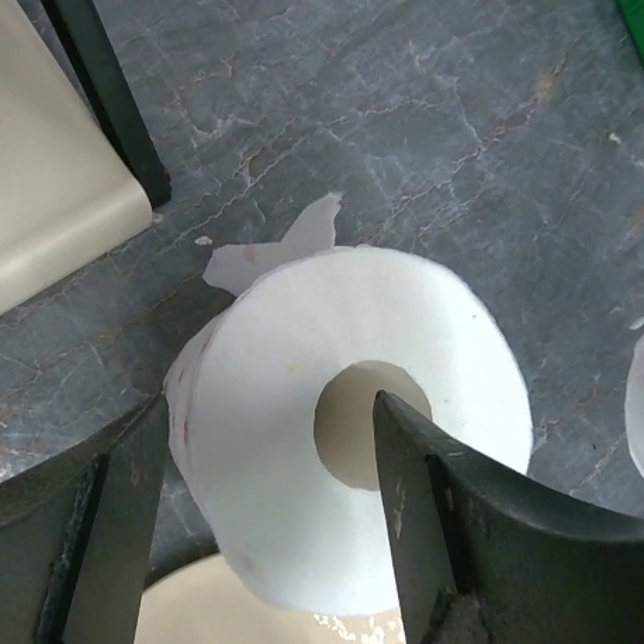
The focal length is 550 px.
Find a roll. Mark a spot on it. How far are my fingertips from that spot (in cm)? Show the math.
Where the fingertips would meet: at (270, 408), depth ≈ 14.9 cm
Roll: at (270, 393), depth ≈ 15.3 cm
Ahead = object depth - fingertip depth = 15.3 - 14.9 = 0.4 cm
Right of the fingertips ≈ 0.0 cm
Down from the fingertips ≈ -0.4 cm
Straight-line distance = √(ahead² + right² + down²) = √(0.4² + 0.0² + (-0.4)²) = 0.6 cm
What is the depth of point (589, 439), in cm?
31.9
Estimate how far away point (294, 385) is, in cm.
15.5
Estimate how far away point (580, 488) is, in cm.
31.5
